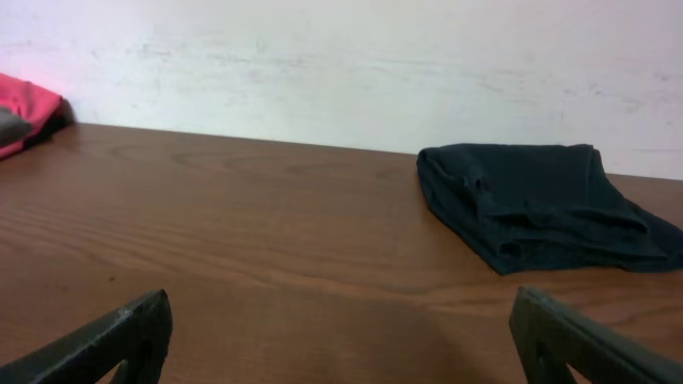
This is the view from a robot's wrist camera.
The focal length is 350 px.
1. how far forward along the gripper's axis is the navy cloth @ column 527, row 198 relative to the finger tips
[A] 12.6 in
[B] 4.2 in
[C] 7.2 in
A
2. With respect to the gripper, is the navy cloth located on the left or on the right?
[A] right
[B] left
A
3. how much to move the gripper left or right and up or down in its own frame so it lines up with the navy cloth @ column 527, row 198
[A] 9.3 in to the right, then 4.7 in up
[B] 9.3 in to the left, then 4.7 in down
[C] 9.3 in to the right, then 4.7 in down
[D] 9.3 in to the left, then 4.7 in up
C
